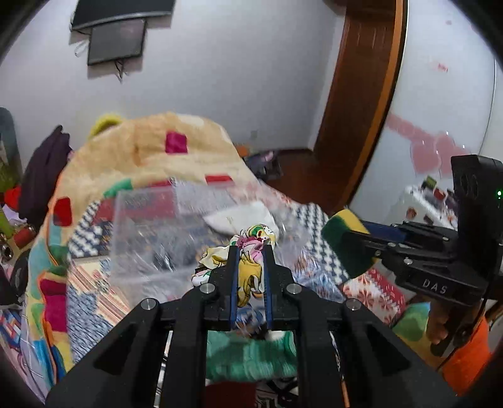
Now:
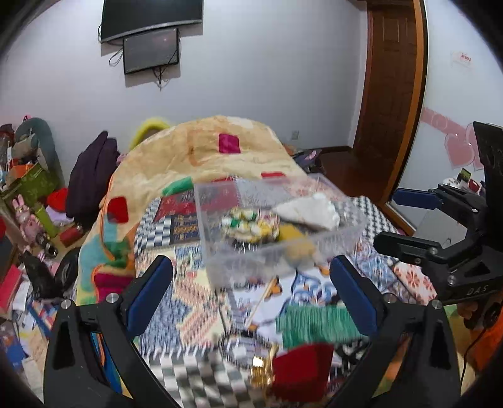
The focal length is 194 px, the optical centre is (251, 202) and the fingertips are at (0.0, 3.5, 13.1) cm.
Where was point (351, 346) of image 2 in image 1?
[283, 380]
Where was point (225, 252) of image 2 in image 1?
[145, 268]
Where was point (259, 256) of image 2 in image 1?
[178, 278]
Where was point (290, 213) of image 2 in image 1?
[223, 224]
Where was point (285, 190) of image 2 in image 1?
[229, 194]
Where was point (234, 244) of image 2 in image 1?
[153, 262]
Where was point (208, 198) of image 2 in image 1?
[143, 203]
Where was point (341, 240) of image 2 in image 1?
[280, 256]
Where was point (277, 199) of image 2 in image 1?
[217, 205]
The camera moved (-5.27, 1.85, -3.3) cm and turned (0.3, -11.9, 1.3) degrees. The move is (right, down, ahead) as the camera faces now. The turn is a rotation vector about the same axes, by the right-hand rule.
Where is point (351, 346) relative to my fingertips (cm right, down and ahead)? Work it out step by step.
Match in image 1: (283, 380)
Lens distortion: too large to triangulate
Estimated depth: about 16.6 cm
Right of the camera: about 12.4 cm
Down from the camera: about 17.9 cm
From the fingertips = (right, down, depth) - fingertips = (12.4, 17.9, 16.6) - (0.0, 3.5, 13.1) = (12.4, 14.4, 3.5) cm
Would closing now pinch that exact spot? no
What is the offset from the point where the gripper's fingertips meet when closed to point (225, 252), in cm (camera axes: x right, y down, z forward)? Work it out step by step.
Match in image 1: (145, 268)
Lens distortion: too large to triangulate
Estimated depth: about 26.8 cm
Right of the camera: about -3.8 cm
Down from the camera: about 7.1 cm
From the fingertips = (right, down, depth) - fingertips = (-3.8, 7.1, 26.8) - (0.0, 3.5, 13.1) = (-3.8, 3.6, 13.7) cm
Would closing now pinch that exact spot? no
